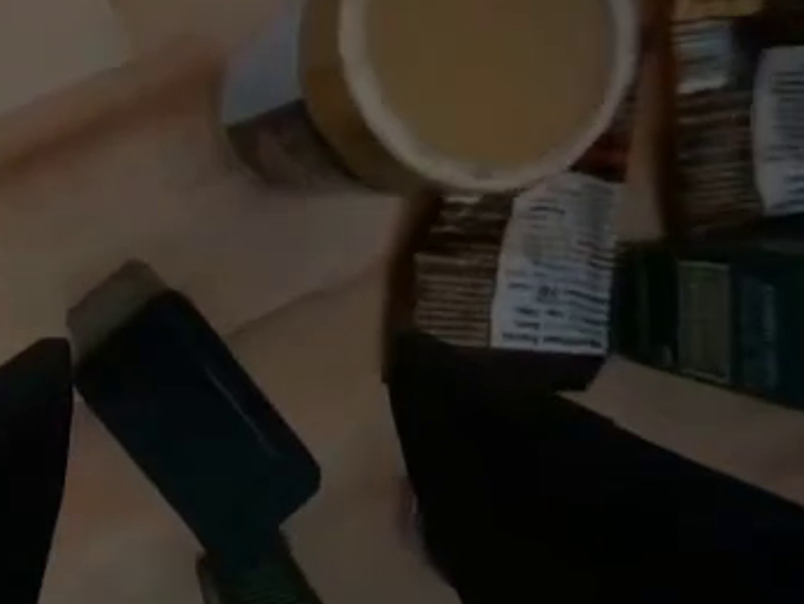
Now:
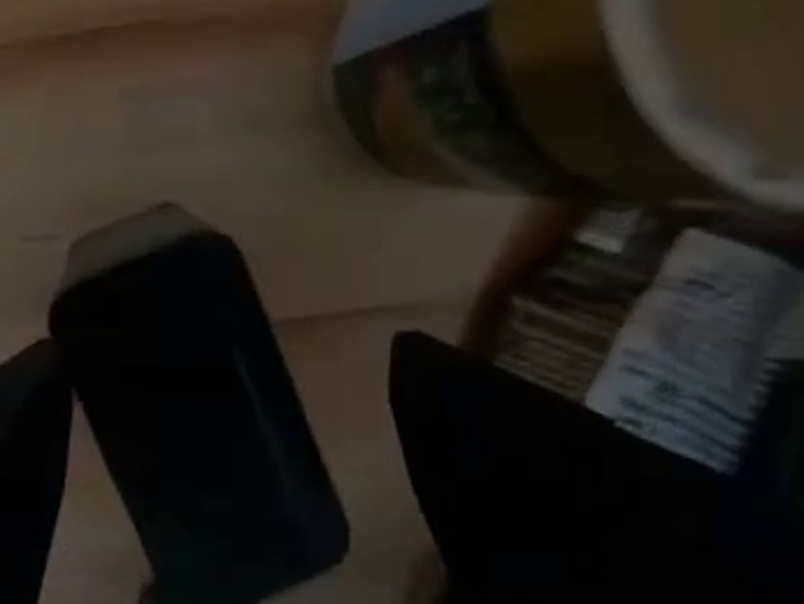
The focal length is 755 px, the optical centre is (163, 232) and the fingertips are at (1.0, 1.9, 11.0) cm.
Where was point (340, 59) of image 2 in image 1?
[227, 121]
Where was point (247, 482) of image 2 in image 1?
[235, 449]
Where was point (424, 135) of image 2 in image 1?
[299, 172]
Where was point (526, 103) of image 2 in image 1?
[344, 155]
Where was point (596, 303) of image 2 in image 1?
[475, 242]
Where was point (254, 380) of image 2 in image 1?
[219, 382]
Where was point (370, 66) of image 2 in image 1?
[248, 128]
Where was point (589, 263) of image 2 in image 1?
[460, 216]
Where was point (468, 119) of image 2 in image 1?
[319, 162]
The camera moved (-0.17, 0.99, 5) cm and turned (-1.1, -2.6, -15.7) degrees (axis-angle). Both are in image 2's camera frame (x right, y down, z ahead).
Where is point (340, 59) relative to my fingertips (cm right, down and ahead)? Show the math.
Match in image 1: (227, 121)
Lens distortion: small
With the camera's turn undone = (227, 121) rotated by (1.1, 2.6, 15.7) degrees = (291, 132)
Shift in y = 132 - 59 = 73 px
Pixels from centre = 132 - 232 = -100 px
Depth = (focal length · move down - pixels from centre · move ahead) / shift = (755 · 0.99 - (-100) · 5) / 73 = (747.45 - (-500)) / 73 = 1247.45 / 73 = 17.1 cm
Right of the camera = (x - centre x) · depth / focal length = (340 - 163) · 17.1 / 755 = 4.0 cm
Down from the camera = (y - centre y) · depth / focal length = (59 - 232) · 17.1 / 755 = -3.9 cm
Offset = (right, down, depth) - fingertips = (4.0, -3.9, 17.1) - (1.0, 1.9, 11.0) = (3.0, -5.8, 6.1) cm
If I closed now, would that point be between the fingertips? no
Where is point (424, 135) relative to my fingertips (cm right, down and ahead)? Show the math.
Match in image 1: (299, 172)
Lens distortion: small
With the camera's turn undone = (299, 172) rotated by (1.1, 2.6, 15.7) degrees = (348, 201)
Shift in x = 348 - 424 = -76 px
Pixels from centre = 348 - 163 = 185 px
Depth = (focal length · move right - pixels from centre · move ahead) / shift = (755 · (-0.17) - 185 · 5) / (-76) = (-128.35 - 925) / (-76) = -1053.35 / (-76) = 13.9 cm
Right of the camera = (x - centre x) · depth / focal length = (424 - 163) · 13.9 / 755 = 4.8 cm
Down from the camera = (y - centre y) · depth / focal length = (135 - 232) · 13.9 / 755 = -1.8 cm
Offset = (right, down, depth) - fingertips = (4.8, -1.8, 13.9) - (1.0, 1.9, 11.0) = (3.8, -3.7, 2.9) cm
If I closed now, would that point be between the fingertips? no
